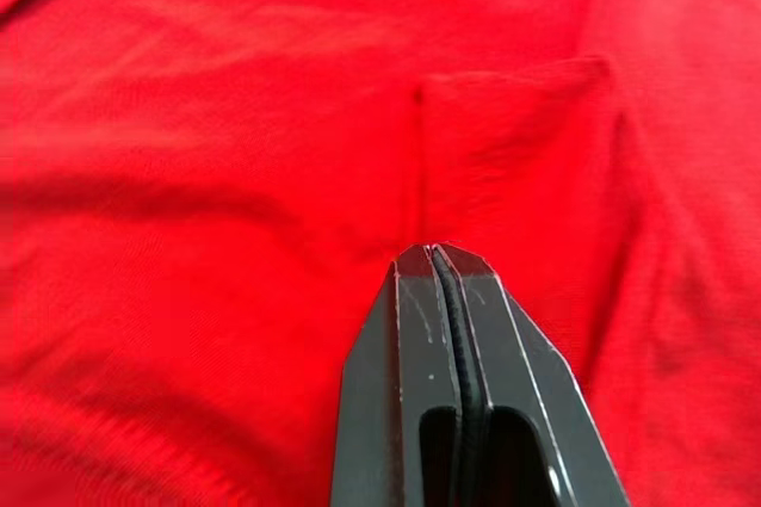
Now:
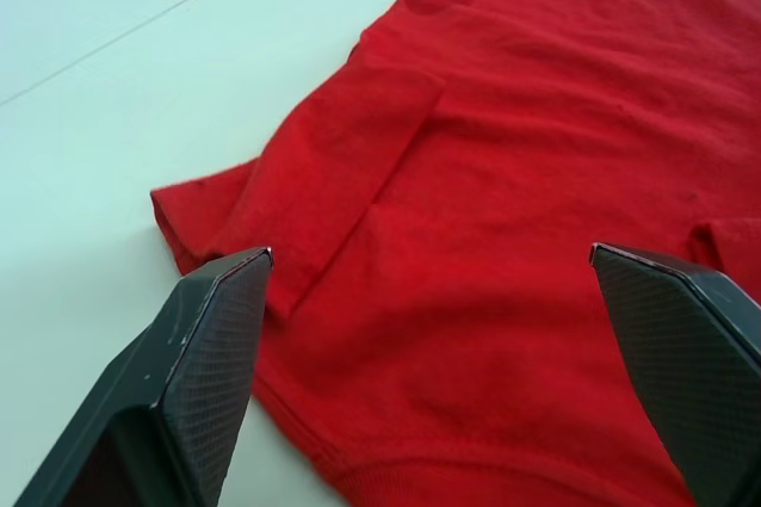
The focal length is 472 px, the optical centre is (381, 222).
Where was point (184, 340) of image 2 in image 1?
on the gripper
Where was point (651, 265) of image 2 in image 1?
on the gripper
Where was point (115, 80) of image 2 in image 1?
out of view
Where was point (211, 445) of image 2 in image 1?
on the gripper
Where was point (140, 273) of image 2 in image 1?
out of view
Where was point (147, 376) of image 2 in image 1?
on the gripper
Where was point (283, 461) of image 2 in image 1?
out of view
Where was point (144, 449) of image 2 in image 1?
on the gripper
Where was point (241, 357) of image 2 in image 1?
on the gripper
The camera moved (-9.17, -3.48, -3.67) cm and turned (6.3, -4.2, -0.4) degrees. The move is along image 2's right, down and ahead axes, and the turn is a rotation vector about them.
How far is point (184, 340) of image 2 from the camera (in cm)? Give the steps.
In image 1: it moves with the camera, so can't triangulate
Depth ≈ 6.3 cm
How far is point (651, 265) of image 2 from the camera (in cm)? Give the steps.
In image 1: it moves with the camera, so can't triangulate
Depth ≈ 7.9 cm
